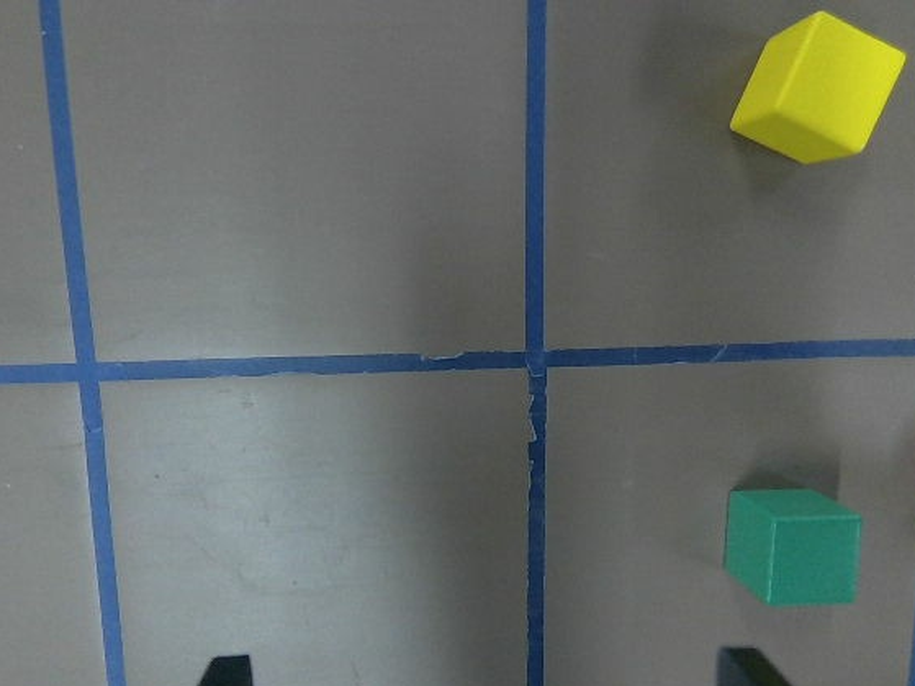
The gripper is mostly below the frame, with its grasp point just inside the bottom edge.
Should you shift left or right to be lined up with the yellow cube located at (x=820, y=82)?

right

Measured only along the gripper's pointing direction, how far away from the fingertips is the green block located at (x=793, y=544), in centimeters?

23.2

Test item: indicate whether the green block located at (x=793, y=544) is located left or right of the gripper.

right

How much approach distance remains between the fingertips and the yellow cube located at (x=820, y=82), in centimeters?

21.7

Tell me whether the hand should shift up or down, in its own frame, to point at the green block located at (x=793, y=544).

down

